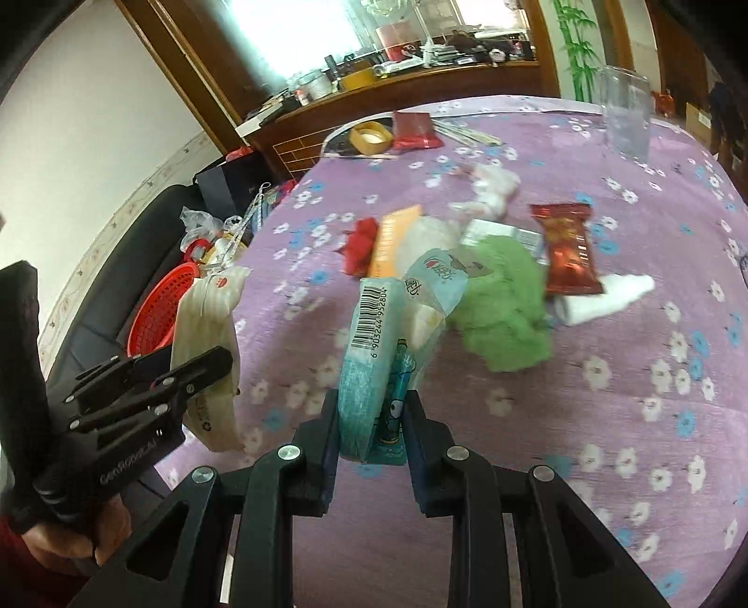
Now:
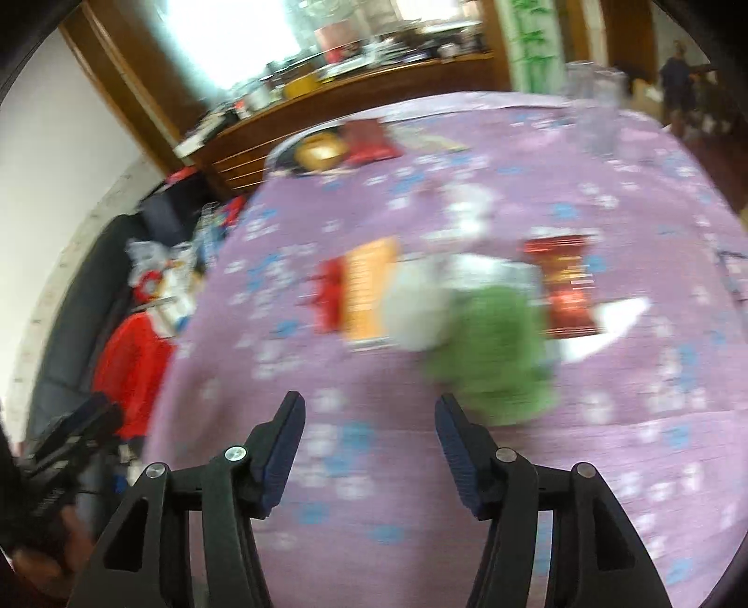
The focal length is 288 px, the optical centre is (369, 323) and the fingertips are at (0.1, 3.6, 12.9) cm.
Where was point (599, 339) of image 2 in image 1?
[601, 306]
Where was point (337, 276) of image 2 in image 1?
[367, 232]
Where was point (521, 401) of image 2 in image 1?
[518, 353]
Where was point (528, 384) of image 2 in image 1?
[526, 338]
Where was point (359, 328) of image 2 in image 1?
[380, 272]
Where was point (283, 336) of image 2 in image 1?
[316, 284]
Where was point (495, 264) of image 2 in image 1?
[505, 228]
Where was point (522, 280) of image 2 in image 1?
[527, 243]
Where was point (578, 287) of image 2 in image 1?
[576, 249]
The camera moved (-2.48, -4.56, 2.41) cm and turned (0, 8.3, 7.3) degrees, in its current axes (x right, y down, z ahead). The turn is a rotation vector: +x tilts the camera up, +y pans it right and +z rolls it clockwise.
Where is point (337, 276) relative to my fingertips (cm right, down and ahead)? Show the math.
Match in image 1: (367, 232)
Lens distortion: small
Without the rotation = (367, 232) rotated by (0, -8.3, -7.3) degrees = (313, 234)
Shift in y = 234 − 276 = -42 px
Pixels from centre = 234 − 323 = -89 px
Depth = (focal length × move down − pixels from centre × move ahead) ÷ shift = (288 × (-4.56) − (-89) × 2.41) ÷ (-42) = (-1313.28 − (-214.49)) ÷ (-42) = -1098.79 ÷ (-42) = 26.2 cm
Right of the camera = (x − centre x) × depth ÷ focal length = (337 − 369) × 26.2 ÷ 288 = -2.9 cm
Down from the camera = (y − centre y) × depth ÷ focal length = (276 − 323) × 26.2 ÷ 288 = -4.3 cm
Offset = (right, down, depth) − fingertips = (-2.9, -4.3, 26.2) − (0.1, 3.6, 12.9) = (-3.0, -7.9, 13.3) cm
Between the fingers? no
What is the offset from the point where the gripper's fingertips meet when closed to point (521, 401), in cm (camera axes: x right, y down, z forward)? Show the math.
Match in image 1: (518, 353)
Lens distortion: too large to triangulate
Estimated depth ≈ 15.2 cm
Right of the camera ≈ 9.2 cm
Down from the camera ≈ 4.7 cm
Offset = (right, down, depth) − fingertips = (9.2, 4.7, 15.2) − (0.1, 3.6, 12.9) = (9.1, 1.1, 2.3) cm
Between the fingers? no
